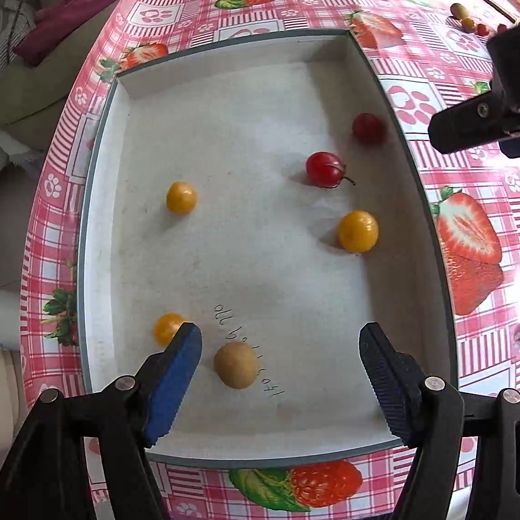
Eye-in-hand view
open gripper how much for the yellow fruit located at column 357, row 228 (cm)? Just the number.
2.3
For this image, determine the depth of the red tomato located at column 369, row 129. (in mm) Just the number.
173
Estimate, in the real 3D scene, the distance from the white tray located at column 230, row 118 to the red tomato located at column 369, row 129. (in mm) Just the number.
105
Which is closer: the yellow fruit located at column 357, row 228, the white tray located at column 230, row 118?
yellow fruit
